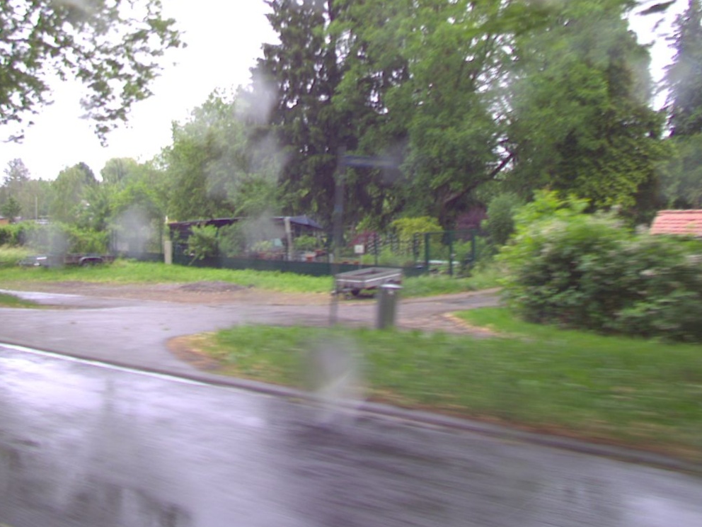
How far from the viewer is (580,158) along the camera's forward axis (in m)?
37.1

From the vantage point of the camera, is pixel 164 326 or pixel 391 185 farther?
pixel 391 185

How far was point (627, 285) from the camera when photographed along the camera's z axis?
15.7 m

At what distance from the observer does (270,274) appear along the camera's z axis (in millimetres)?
30123

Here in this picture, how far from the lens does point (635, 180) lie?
3591 cm

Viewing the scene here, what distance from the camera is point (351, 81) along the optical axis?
39.4m

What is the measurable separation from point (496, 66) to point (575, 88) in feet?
14.5

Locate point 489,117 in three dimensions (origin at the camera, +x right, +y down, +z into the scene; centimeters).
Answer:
(682, -713, 3623)

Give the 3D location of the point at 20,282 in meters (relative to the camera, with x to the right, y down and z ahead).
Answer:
(-14.26, 0.86, 29.09)

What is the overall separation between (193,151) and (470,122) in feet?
68.3

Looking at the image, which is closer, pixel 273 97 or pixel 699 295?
pixel 699 295

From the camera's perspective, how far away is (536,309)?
17.1 metres

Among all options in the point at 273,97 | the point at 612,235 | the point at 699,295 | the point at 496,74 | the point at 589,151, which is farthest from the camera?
the point at 273,97

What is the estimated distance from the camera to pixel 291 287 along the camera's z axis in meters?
25.4

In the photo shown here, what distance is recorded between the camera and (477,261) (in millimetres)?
29045

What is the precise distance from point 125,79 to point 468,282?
44.0 ft

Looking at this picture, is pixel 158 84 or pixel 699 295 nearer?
pixel 699 295

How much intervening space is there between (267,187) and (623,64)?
18659 mm

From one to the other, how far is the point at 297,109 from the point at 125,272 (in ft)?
54.3

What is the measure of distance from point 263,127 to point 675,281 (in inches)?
1282

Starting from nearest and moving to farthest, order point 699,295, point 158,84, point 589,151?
point 699,295
point 158,84
point 589,151

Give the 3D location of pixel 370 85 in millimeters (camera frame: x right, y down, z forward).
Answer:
(1095, -10481, 42742)

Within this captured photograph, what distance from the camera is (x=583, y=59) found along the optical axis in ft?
114
